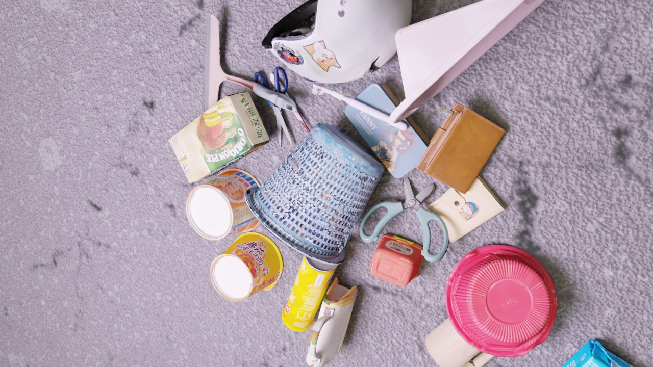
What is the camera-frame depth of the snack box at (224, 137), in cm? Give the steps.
Edges: (176, 158), (257, 111)
Actual size across the view ≈ 19.7 cm
Size in the image = √((257 − 176)² + (158 − 111)²) = 94 px
Focal length ≈ 470 px
Depth = focal length × actual size / size in the image = 470 × 19.7 / 94 = 98.5 cm
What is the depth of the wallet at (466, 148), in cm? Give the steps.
Edges: (481, 116), (439, 181)
Actual size across the view ≈ 13.3 cm
Size in the image = √((481 − 439)² + (181 − 116)²) = 77 px
Depth = focal length × actual size / size in the image = 470 × 13.3 / 77 = 81.2 cm
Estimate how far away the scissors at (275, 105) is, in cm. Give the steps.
Edges: (262, 71), (281, 146)
Actual size across the view ≈ 16.0 cm
Size in the image = √((281 − 262)² + (146 − 71)²) = 77 px
Depth = focal length × actual size / size in the image = 470 × 16.0 / 77 = 97.7 cm
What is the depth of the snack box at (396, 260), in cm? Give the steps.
Edges: (374, 252), (420, 269)
Actual size across the view ≈ 9.5 cm
Size in the image = √((420 − 374)² + (269 − 252)²) = 49 px
Depth = focal length × actual size / size in the image = 470 × 9.5 / 49 = 91.1 cm
